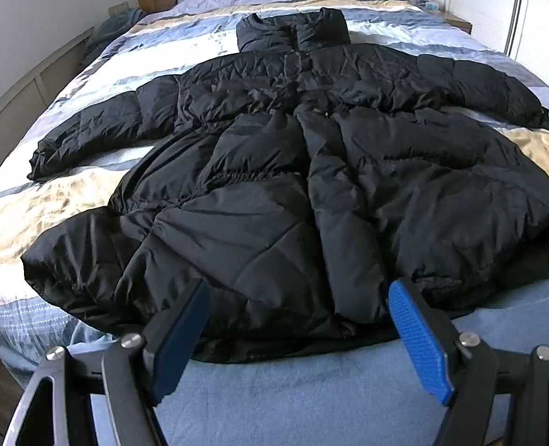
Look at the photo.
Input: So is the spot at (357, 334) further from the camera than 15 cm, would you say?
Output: Yep.
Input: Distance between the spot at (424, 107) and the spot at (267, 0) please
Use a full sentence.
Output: A string stretched from the spot at (424, 107) to the spot at (267, 0) would measure 129.9 cm.
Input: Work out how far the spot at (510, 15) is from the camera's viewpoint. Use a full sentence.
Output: From the viewpoint of this photo, the spot at (510, 15) is 90.6 cm away.
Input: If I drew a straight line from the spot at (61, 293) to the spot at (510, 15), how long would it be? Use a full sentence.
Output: Going straight from the spot at (61, 293) to the spot at (510, 15) covers 206.5 cm.
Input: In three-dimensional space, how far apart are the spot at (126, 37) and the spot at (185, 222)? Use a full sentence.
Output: Between the spot at (126, 37) and the spot at (185, 222), the distance is 130.2 cm.
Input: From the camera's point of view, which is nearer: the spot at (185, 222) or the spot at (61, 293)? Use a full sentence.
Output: In the depth comparison of the spot at (185, 222) and the spot at (61, 293), the closer one is the spot at (61, 293).
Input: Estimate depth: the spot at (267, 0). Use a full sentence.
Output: Looking through the camera, the spot at (267, 0) is about 118.6 cm away.
